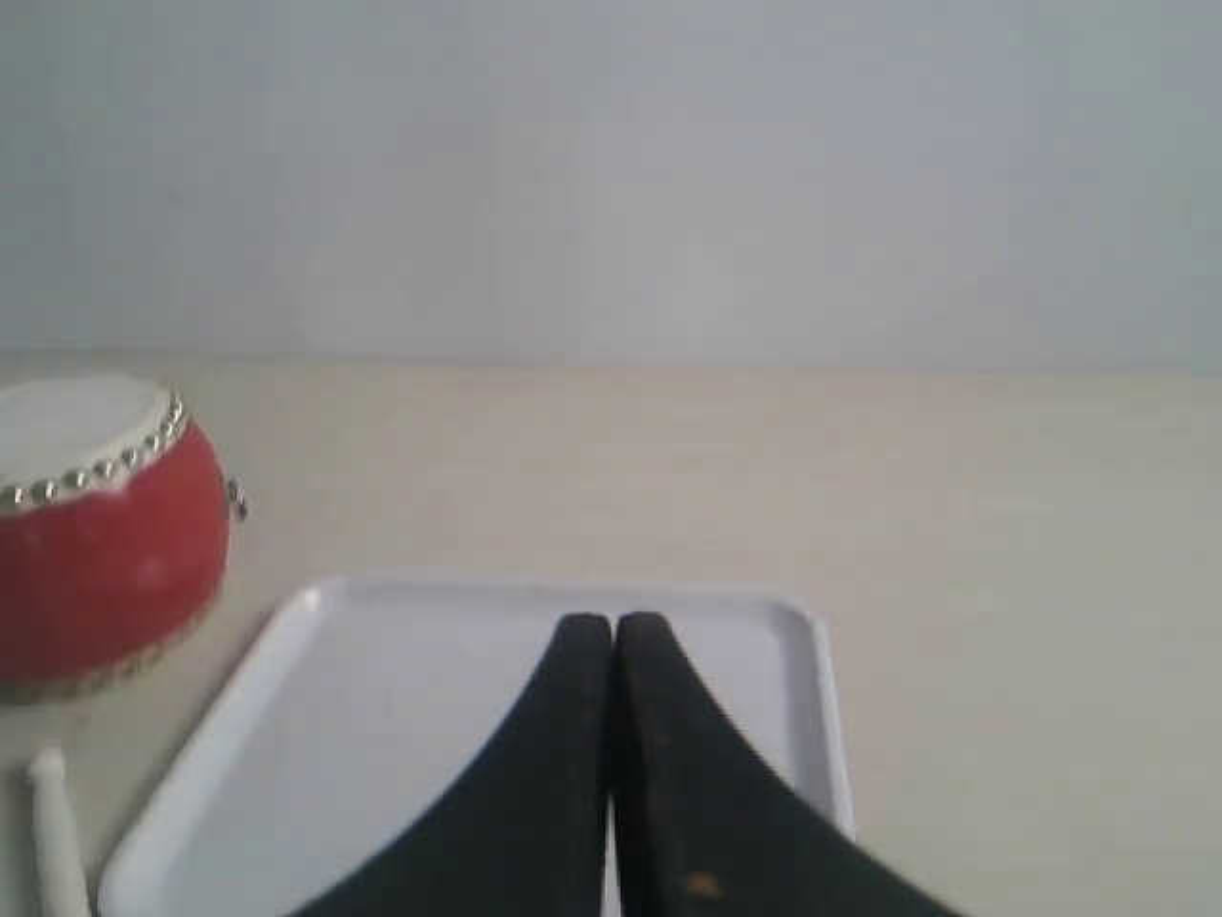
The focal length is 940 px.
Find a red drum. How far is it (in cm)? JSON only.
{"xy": [96, 526], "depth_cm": 39.5}
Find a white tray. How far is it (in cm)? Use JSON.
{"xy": [289, 652], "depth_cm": 44.4}
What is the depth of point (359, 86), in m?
0.620
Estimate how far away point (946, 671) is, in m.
0.420
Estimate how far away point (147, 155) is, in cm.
65.9
